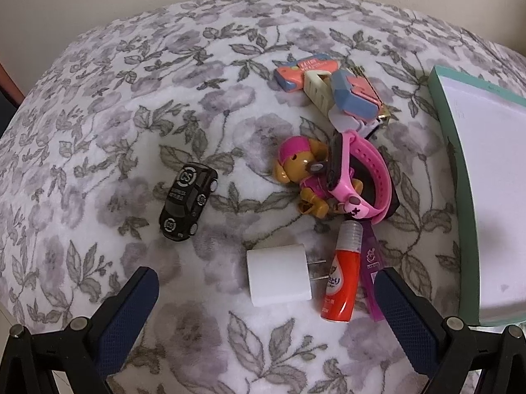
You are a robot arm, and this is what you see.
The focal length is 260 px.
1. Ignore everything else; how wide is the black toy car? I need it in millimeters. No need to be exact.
33 mm
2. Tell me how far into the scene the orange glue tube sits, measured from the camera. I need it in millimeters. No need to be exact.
167 mm
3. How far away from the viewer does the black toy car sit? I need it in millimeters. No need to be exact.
206 mm
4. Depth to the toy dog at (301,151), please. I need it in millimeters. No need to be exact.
196 mm
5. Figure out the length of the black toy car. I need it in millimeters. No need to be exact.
70 mm
